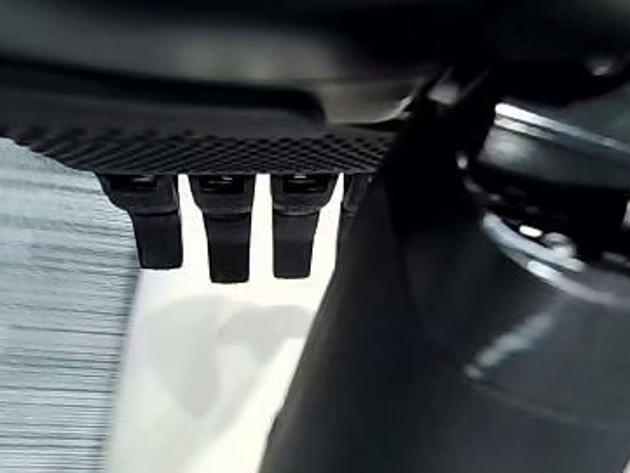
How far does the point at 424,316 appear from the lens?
0.06 meters

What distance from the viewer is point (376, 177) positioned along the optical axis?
0.228 ft

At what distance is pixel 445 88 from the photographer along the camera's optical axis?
0.200ft

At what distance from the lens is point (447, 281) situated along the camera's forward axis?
55 millimetres

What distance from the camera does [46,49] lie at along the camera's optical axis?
0.169 ft

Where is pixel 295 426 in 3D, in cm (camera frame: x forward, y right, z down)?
(7.6, -0.3, 2.7)

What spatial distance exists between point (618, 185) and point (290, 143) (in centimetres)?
4.2

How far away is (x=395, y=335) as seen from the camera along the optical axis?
0.197 feet

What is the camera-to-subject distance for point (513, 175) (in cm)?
5.8

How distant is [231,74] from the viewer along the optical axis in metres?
0.06

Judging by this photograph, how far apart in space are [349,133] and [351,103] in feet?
0.04

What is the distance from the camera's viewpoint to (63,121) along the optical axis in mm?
63

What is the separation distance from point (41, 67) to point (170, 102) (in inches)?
0.53

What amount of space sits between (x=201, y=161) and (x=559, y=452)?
63mm

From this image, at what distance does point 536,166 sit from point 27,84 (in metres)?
0.06

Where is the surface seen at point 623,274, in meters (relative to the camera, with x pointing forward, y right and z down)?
(0.055, 0.031, 0.004)

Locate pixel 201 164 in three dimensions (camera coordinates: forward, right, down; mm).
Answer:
(88, -19, -12)
